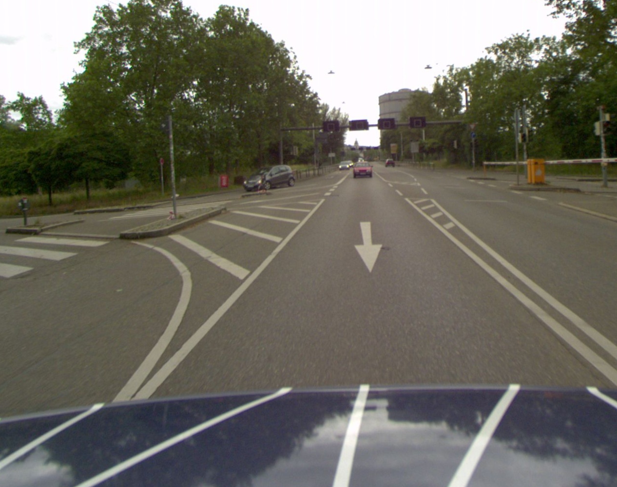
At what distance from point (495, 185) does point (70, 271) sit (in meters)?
20.3

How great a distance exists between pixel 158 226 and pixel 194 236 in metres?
1.86

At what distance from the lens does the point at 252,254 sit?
865cm

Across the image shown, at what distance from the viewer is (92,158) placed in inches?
1210

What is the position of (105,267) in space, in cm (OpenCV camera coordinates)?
(-356, 35, 874)

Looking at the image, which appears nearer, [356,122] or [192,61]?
[192,61]

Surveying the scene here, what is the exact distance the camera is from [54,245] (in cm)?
1242

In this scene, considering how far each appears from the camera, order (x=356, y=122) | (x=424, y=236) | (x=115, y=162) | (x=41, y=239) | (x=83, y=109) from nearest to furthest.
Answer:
(x=424, y=236)
(x=41, y=239)
(x=83, y=109)
(x=115, y=162)
(x=356, y=122)

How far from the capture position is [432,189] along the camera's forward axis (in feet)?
69.8

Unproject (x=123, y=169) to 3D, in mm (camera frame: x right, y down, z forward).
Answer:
(-12579, -5265, 32238)

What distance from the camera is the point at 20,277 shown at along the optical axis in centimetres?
853

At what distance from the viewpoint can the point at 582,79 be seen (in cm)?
3358

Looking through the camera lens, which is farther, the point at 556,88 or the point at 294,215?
the point at 556,88

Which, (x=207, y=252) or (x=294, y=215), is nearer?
(x=207, y=252)

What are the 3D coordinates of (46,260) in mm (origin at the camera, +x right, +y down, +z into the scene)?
(-5295, 239, 10146)

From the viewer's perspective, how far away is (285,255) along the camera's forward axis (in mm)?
8318

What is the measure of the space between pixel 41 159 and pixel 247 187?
44.3ft

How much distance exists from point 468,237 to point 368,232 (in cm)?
232

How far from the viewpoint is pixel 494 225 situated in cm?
1008

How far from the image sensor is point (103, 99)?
33.9 metres

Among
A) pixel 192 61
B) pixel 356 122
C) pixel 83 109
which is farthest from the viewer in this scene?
pixel 356 122

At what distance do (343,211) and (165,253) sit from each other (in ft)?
21.2

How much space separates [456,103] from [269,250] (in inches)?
1969
